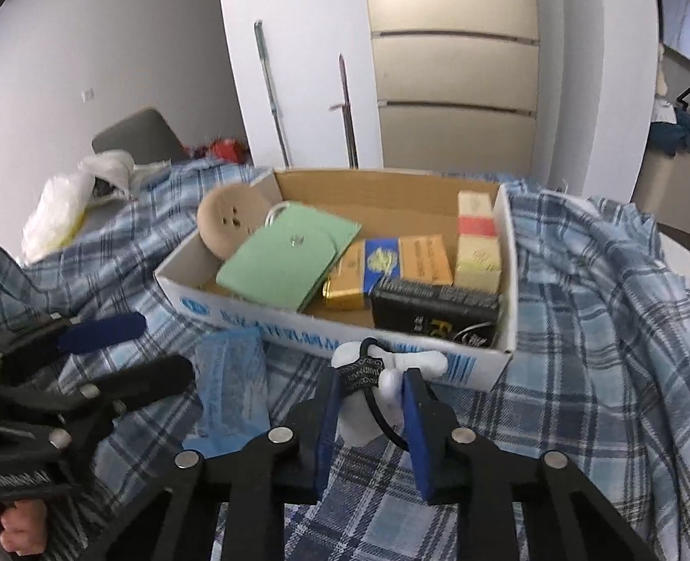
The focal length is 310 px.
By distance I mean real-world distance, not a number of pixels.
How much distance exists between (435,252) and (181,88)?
3297 millimetres

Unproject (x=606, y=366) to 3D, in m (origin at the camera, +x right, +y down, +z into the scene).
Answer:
(0.163, 0.052, 0.138)

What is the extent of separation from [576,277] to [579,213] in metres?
0.059

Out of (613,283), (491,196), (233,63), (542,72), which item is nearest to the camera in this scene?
(613,283)

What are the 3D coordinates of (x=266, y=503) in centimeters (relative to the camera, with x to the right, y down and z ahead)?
(-1.8, 4.8, 5.3)

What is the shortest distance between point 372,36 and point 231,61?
1.062 m

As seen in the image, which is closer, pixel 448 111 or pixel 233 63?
pixel 448 111

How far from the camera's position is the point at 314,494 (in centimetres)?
6.3

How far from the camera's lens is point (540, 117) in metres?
1.112

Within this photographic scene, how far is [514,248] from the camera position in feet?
0.577

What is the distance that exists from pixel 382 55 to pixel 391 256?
903 mm

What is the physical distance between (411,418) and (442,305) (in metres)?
0.064

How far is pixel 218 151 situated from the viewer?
2612 millimetres

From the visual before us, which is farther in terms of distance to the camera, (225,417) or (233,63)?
(233,63)

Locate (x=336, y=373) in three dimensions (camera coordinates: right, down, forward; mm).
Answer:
(-3, 35, 115)

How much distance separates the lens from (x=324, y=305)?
0.695 feet

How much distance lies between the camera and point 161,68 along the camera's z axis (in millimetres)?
2026

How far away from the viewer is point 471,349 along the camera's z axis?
0.424 ft

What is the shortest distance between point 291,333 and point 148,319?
156mm

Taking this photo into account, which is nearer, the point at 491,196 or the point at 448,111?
the point at 491,196

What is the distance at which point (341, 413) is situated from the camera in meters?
0.123

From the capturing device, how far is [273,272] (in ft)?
0.691

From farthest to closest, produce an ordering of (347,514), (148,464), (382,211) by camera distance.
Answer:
1. (382,211)
2. (148,464)
3. (347,514)
